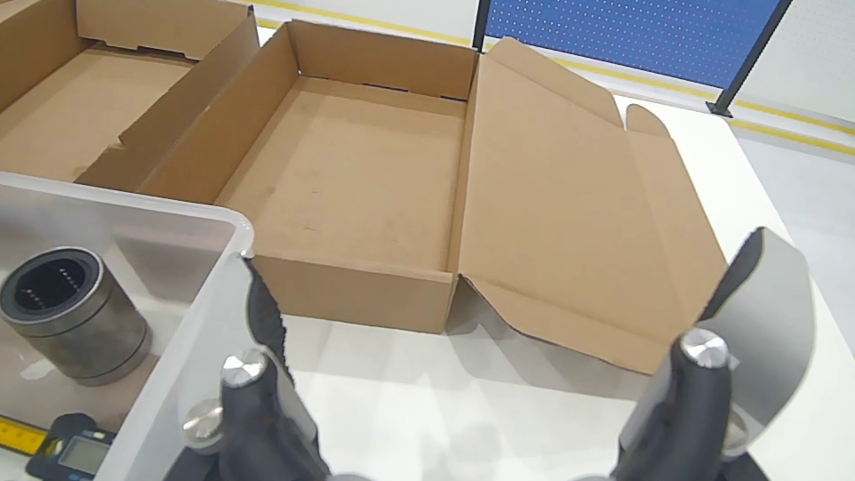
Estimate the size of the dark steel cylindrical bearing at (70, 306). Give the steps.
True size ≈ 8.3 cm
Opposite edges: (26, 262), (133, 369)
Apparent size = √((133 − 26)² + (369 − 262)²) = 151 px
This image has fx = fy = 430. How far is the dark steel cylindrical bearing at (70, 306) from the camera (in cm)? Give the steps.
Distance from the camera = focal length × true size ÷ apparent size = 430 × 8.3 ÷ 151 = 23.6 cm
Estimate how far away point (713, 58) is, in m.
2.279
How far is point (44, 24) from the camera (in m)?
0.417
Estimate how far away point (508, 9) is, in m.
2.243
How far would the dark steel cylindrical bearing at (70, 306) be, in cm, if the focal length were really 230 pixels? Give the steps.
Distance from the camera = focal length × true size ÷ apparent size = 230 × 8.3 ÷ 151 = 12.6 cm
